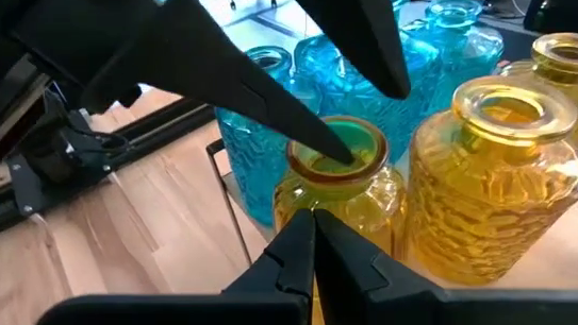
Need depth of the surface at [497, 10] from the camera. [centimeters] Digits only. 265.7
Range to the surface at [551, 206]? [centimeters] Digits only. 13.9
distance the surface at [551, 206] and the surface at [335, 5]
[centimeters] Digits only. 11.7
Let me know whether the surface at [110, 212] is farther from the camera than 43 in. no
